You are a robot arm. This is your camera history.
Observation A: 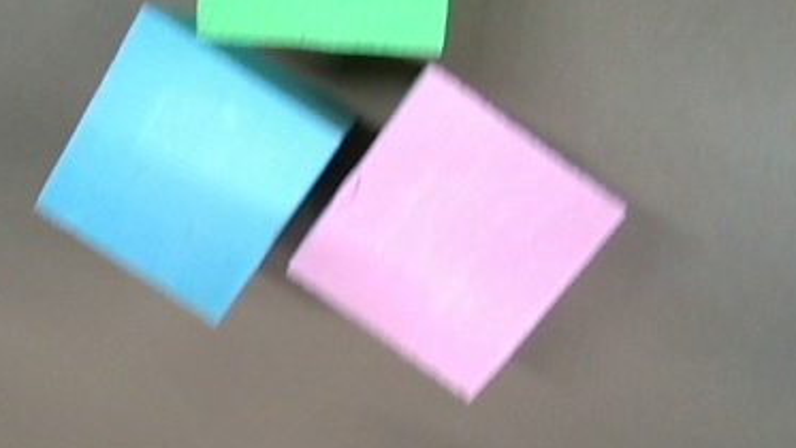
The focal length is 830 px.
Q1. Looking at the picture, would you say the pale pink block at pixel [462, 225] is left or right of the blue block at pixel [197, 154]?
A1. Right.

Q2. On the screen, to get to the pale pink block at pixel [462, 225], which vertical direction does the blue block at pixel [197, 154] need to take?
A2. Down.

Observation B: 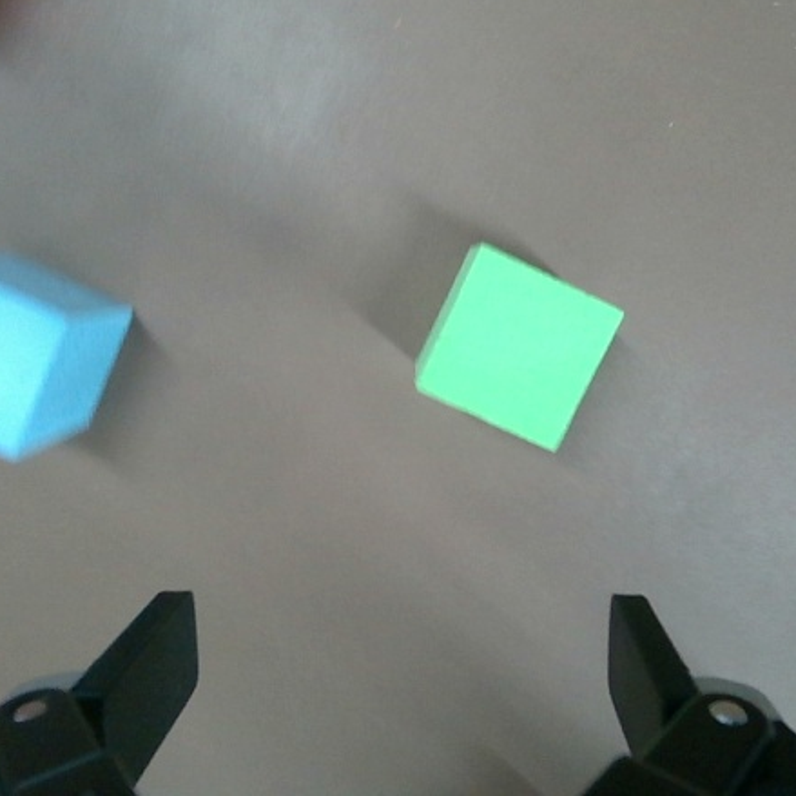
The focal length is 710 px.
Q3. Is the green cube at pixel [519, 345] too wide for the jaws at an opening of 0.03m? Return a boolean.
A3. True

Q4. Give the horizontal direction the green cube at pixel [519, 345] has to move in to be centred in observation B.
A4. Left.

